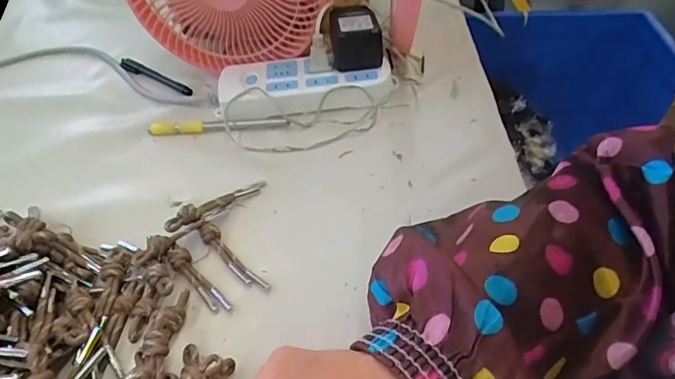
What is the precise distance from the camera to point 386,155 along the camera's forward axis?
17.49 inches

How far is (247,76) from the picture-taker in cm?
51.9

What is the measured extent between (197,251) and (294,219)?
0.084 meters

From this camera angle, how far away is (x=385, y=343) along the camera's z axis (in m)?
0.224

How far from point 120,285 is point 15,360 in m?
0.081

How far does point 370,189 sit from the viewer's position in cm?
41.6

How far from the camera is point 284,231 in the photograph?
0.391 meters

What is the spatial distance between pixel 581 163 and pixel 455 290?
16.5 cm

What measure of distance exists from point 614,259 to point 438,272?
11.5 centimetres

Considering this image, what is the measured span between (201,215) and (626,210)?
304 mm

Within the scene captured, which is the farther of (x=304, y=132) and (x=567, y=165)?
(x=304, y=132)

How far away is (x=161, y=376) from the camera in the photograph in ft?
0.934

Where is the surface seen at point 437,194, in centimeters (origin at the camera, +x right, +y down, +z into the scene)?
(8.6, 0.5, 40.4)

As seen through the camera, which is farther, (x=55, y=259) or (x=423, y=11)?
(x=423, y=11)

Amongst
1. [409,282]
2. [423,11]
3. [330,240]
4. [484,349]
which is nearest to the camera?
[484,349]

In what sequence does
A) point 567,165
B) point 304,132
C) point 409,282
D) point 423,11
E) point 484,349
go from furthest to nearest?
point 423,11 → point 304,132 → point 567,165 → point 409,282 → point 484,349

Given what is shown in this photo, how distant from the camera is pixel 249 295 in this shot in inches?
13.51

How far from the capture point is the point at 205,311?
1.100 ft

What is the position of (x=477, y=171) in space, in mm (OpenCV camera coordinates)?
(124, -16, 414)

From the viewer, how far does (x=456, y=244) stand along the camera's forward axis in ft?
1.026

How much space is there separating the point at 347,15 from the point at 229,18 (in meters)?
0.132

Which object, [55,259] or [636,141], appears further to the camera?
[55,259]

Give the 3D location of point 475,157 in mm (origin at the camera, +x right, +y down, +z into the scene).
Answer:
(125, -29, 423)
